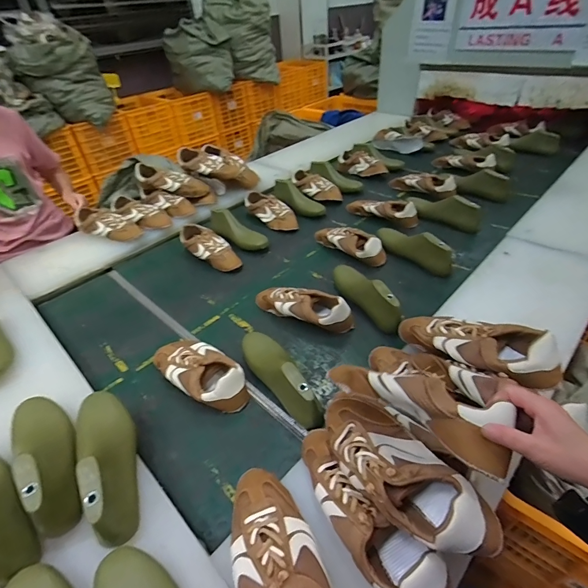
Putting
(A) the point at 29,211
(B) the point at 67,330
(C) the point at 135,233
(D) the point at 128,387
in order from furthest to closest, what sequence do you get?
1. (A) the point at 29,211
2. (C) the point at 135,233
3. (B) the point at 67,330
4. (D) the point at 128,387

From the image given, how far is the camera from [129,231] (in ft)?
3.610

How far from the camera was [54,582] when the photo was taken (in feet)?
1.420

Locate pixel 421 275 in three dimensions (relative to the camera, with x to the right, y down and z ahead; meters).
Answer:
(0.349, -0.050, 0.963)

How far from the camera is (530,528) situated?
58.4 cm

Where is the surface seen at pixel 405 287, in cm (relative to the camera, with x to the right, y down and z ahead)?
(29.5, -1.7, 92.8)

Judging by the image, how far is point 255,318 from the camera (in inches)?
34.00

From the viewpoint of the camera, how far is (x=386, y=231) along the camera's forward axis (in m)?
1.046

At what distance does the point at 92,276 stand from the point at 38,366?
384mm

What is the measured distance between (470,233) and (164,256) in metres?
0.960

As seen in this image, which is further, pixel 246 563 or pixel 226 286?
pixel 226 286

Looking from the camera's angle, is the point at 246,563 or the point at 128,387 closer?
the point at 246,563

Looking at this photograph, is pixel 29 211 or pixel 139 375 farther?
pixel 29 211

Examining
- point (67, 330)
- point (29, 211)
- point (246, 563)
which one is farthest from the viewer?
point (29, 211)

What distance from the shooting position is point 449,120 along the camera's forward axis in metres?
1.853

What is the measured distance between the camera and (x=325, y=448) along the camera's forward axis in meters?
0.515

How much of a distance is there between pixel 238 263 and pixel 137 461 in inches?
23.21

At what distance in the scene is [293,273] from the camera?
1.003 metres

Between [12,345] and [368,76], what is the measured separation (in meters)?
2.659

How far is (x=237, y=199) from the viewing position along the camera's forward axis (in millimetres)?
1271

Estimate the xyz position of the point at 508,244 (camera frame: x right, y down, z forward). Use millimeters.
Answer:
(553, -128, 905)

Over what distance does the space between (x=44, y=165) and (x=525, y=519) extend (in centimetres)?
173.4

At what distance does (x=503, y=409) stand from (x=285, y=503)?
11.76 inches
